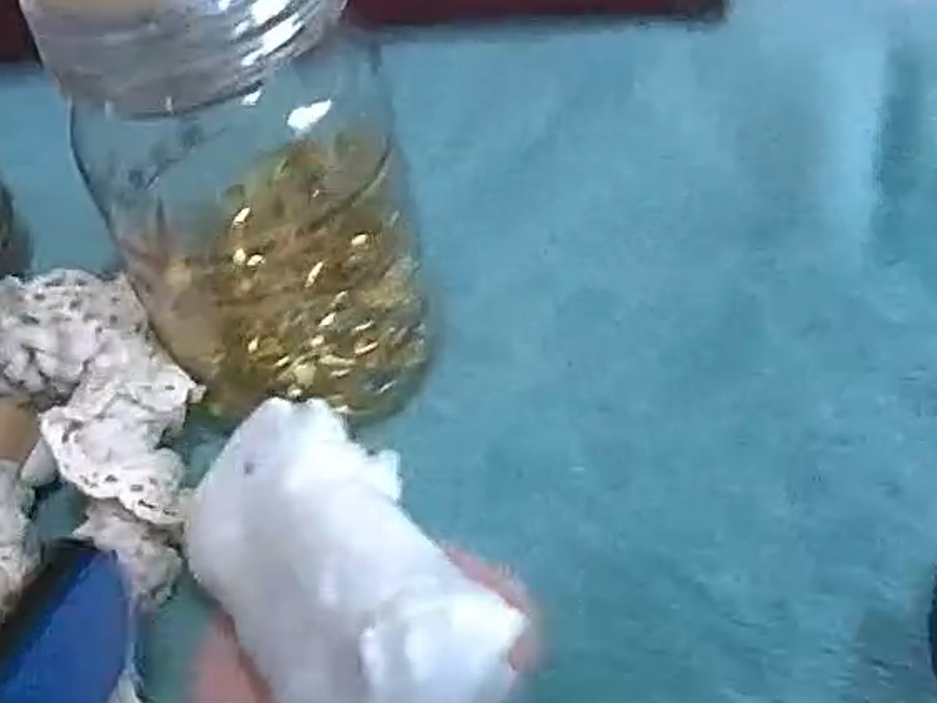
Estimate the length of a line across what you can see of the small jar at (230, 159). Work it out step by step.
True size ≈ 4.1 cm
Edge pixels: (95, 200), (389, 111)
Size in pixels = √((389 − 95)² + (200 − 111)²) = 307 px
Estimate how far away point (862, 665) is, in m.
0.119
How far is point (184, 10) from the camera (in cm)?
10.6
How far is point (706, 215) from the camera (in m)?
0.180
